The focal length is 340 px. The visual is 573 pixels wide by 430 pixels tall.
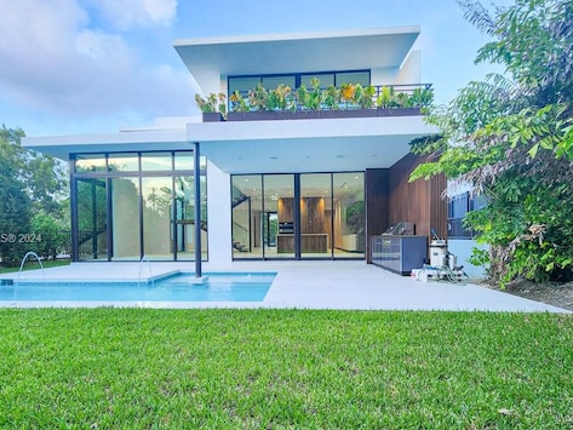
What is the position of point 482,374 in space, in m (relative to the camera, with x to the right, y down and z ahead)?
(1.32, 1.09, 2.28)

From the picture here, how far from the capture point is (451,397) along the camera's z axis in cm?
194

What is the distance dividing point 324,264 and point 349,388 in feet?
27.0

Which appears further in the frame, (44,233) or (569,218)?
(44,233)

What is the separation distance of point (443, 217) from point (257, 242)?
6217 mm

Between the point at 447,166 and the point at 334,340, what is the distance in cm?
381

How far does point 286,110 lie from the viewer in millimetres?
8190

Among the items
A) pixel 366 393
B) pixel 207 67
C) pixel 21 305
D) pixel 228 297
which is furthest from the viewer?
pixel 207 67

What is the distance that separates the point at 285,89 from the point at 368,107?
2.01 m

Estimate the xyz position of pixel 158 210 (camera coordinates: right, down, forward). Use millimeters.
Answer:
(-4427, -142, 11522)

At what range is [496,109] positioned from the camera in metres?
5.34

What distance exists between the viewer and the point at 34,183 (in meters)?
24.1

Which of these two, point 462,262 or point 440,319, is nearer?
point 440,319

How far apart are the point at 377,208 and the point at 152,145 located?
7489 millimetres

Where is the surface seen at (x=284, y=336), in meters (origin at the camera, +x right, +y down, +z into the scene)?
(-0.03, 1.15, 3.13)

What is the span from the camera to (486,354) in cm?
267

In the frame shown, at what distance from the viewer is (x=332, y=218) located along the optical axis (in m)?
11.9

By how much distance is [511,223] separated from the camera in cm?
502

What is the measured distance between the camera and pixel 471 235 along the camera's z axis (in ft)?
23.7

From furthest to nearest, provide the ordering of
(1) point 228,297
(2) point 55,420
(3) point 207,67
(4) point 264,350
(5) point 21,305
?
(3) point 207,67 > (1) point 228,297 > (5) point 21,305 > (4) point 264,350 > (2) point 55,420

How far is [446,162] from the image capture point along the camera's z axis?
5.55m

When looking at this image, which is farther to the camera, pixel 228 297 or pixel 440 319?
pixel 228 297

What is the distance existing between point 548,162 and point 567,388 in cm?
361
